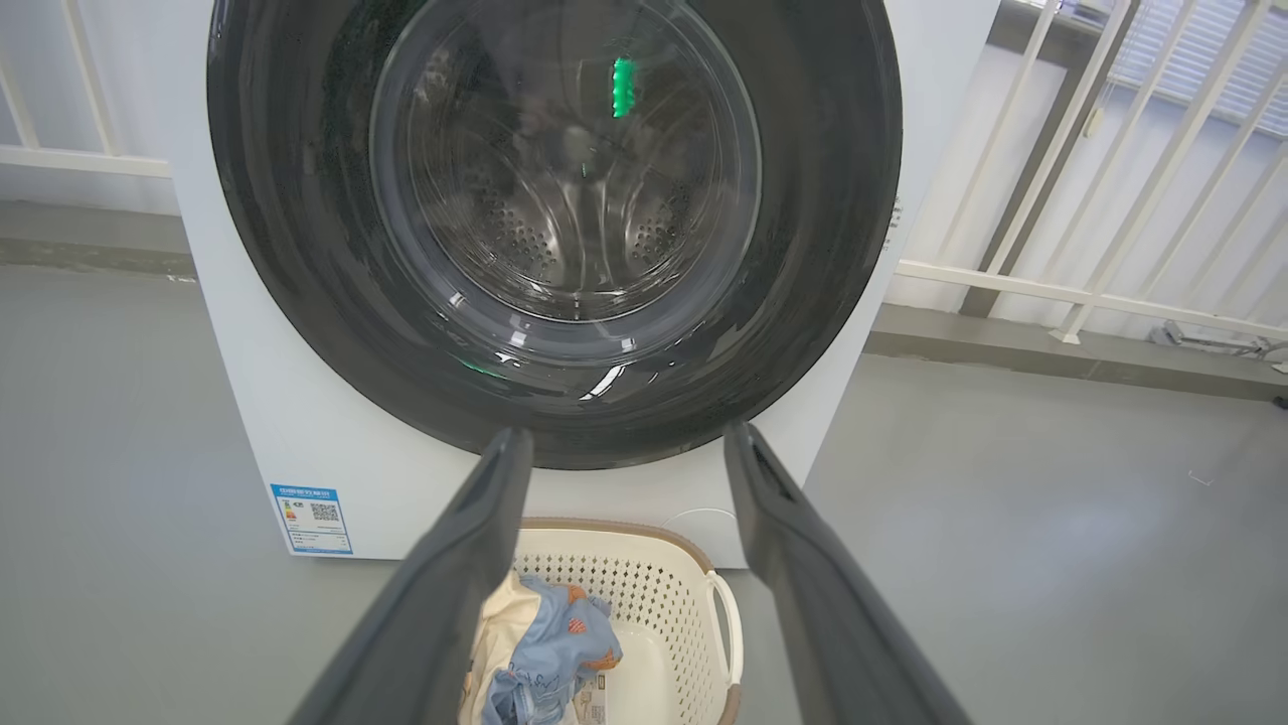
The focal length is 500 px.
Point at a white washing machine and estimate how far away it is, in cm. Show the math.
Location: (538, 202)
Edge pixels: (201, 282), (888, 282)
Apparent size = 888 - 201 = 687 px
Real size: about 57.4 cm
Depth = focal length * real size / apparent size = 500 * 57.4 / 687 = 41.8 cm
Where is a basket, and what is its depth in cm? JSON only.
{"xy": [628, 562], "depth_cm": 52.9}
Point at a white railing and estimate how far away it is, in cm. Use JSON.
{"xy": [105, 162], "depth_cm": 99.9}
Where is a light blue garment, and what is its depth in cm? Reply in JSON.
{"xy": [570, 640], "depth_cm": 42.1}
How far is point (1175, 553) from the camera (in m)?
0.770
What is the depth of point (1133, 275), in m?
1.222
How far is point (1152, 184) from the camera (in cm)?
110.1
